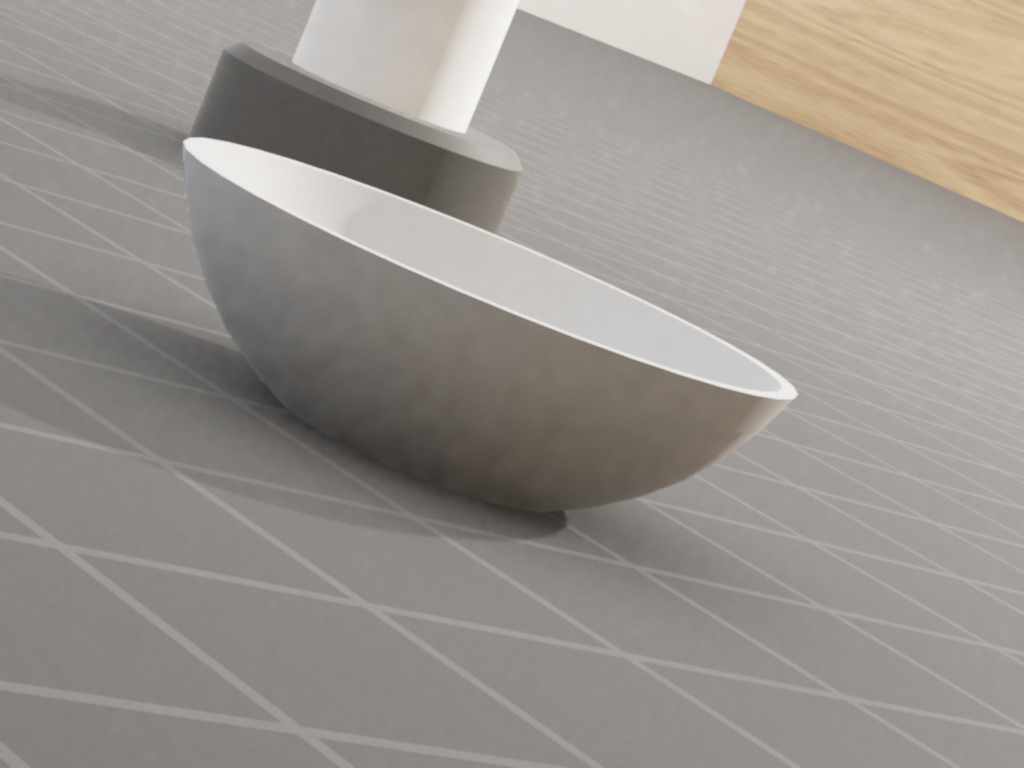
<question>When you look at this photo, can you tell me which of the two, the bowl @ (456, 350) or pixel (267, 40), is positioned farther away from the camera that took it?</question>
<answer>Pixel (267, 40).</answer>
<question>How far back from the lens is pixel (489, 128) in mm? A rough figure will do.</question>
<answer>Around 1595 millimetres.</answer>
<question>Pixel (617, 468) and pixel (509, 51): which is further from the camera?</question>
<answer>Pixel (509, 51).</answer>
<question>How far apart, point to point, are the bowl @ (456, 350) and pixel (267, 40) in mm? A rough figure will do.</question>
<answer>Around 1058 millimetres.</answer>
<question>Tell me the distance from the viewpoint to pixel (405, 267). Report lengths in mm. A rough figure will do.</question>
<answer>Around 515 millimetres.</answer>
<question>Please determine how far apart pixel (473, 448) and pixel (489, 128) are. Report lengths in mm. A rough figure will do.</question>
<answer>Around 1069 millimetres.</answer>
